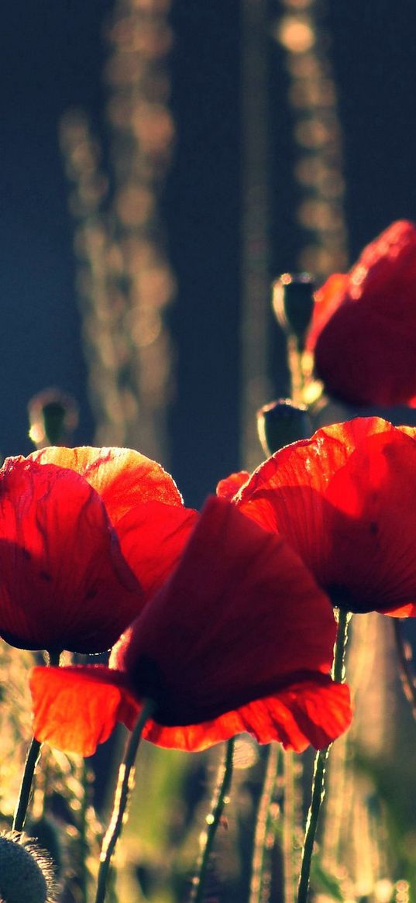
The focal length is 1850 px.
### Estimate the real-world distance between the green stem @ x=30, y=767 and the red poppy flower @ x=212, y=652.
Approximately 2.1 inches.

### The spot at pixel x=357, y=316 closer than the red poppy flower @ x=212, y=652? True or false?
false

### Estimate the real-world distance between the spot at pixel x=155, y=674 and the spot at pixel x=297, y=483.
It comes to 2.4 inches.

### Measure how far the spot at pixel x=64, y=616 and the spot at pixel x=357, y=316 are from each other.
roughly 6.8 inches

